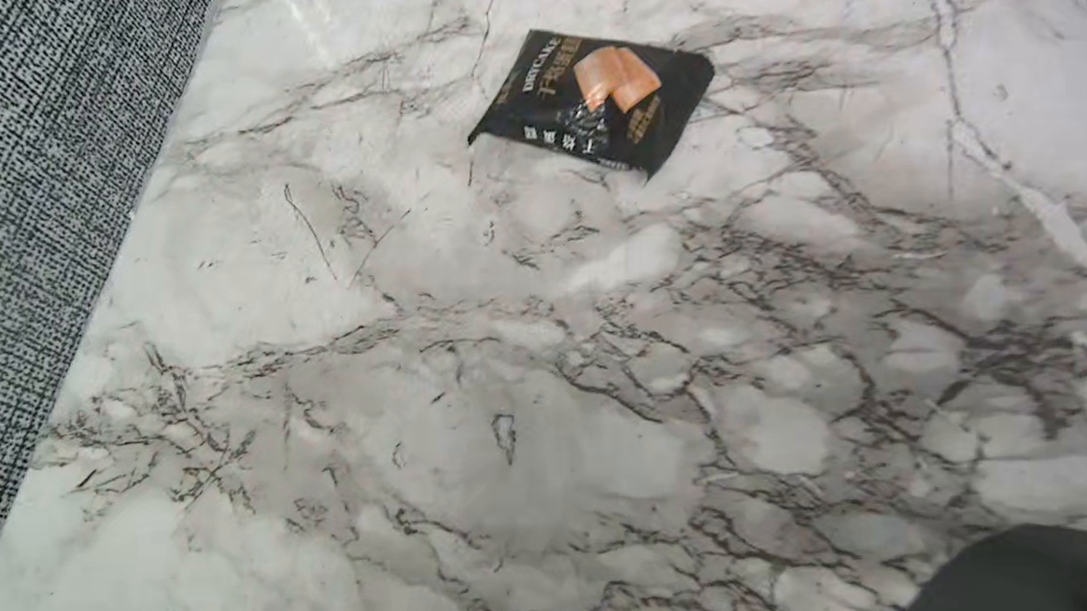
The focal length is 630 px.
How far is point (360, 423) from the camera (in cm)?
21.9
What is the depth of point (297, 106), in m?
0.30
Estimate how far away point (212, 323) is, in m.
0.26
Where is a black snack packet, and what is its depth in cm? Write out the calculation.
Location: (599, 100)
Edges: (503, 85), (688, 117)
Span in pixels = sqrt((688 - 503)^2 + (117 - 85)^2) = 188 px
Physical span ≈ 6.8 cm
Distance = focal length * physical span / span in pixels = 630 * 6.8 / 188 = 22.8 cm
